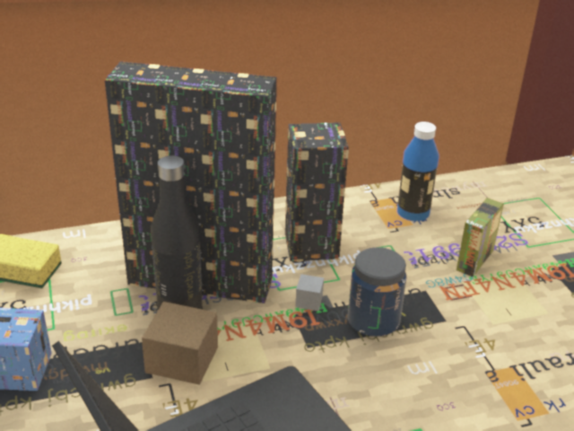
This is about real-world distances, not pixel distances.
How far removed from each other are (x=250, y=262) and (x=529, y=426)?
1.303 feet

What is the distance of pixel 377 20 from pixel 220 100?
340.1 centimetres

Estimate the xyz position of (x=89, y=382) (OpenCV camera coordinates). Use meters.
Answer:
(-0.187, 0.157, 0.760)

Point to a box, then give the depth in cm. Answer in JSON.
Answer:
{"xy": [479, 236], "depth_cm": 111.3}

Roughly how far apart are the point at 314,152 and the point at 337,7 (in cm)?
339.9

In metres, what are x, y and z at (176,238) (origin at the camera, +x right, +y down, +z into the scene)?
(-0.135, 0.028, 0.976)

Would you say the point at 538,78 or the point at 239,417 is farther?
the point at 538,78

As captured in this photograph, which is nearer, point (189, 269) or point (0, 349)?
point (0, 349)

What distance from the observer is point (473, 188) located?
134.9 cm

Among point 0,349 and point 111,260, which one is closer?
point 0,349

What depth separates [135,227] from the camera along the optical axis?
3.469 feet

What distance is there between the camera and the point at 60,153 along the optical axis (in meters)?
2.988

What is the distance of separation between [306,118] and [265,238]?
2.272 m

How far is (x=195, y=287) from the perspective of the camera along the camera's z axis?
3.394 feet

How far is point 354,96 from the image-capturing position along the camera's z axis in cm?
343.9

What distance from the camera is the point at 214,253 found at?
1059mm

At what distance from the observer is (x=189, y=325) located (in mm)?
968

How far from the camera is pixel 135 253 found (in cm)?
108.3
